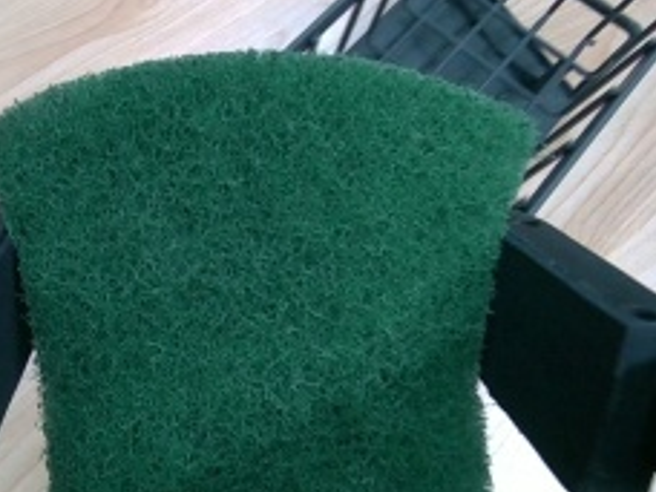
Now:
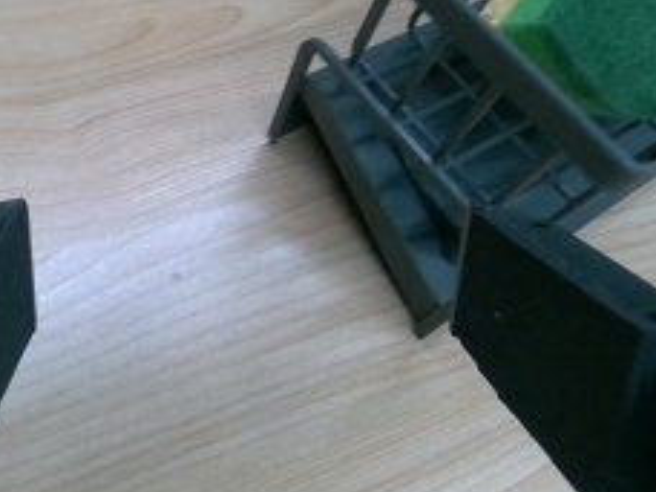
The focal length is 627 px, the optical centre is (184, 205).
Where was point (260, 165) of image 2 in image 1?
hidden
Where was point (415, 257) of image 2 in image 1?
hidden
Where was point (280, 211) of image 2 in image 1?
hidden
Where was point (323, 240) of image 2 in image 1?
hidden
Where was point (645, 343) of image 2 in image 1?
on the gripper
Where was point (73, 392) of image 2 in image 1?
out of view
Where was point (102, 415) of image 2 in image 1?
out of view
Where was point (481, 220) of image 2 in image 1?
on the gripper
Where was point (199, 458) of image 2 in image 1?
out of view
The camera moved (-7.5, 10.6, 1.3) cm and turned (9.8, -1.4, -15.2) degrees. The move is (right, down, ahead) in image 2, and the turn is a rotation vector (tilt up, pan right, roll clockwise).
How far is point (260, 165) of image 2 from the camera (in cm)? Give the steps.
In image 1: hidden, so can't triangulate
Depth by eye ≈ 24.1 cm
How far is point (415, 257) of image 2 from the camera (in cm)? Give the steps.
In image 1: hidden, so can't triangulate
Depth by eye ≈ 20.3 cm
